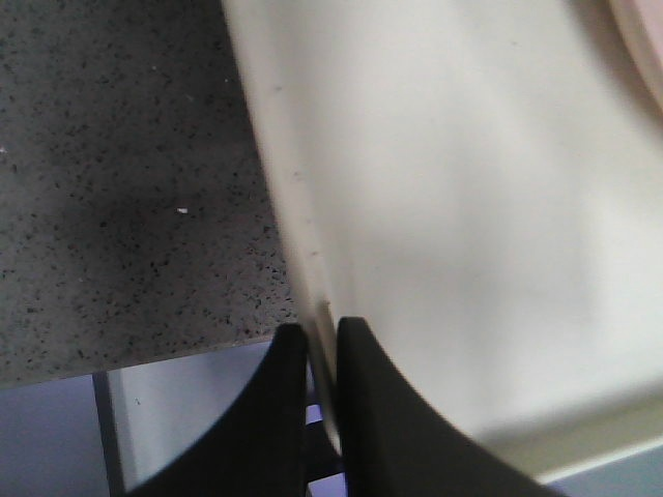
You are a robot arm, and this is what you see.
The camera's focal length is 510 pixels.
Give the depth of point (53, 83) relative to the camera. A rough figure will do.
22 centimetres
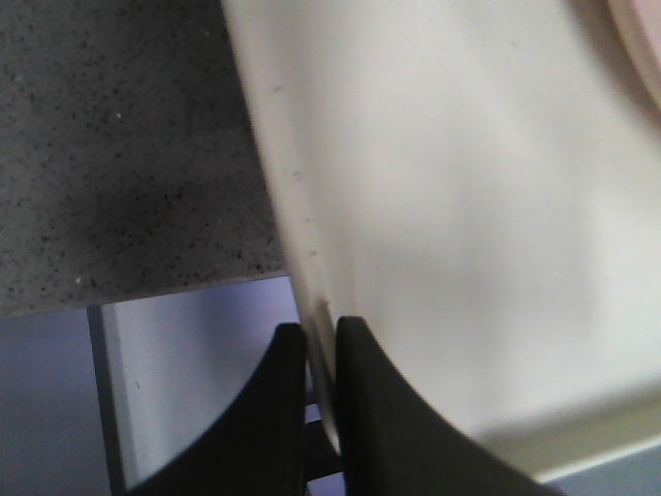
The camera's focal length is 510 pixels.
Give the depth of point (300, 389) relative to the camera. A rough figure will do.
9 centimetres
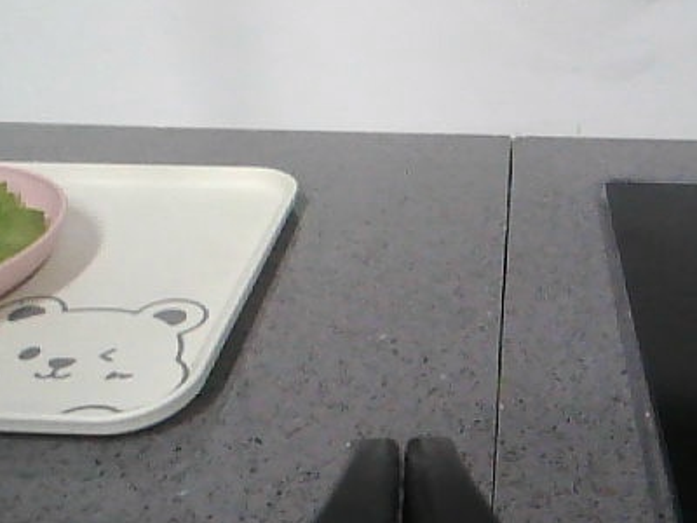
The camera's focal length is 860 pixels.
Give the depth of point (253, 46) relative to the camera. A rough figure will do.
66 centimetres
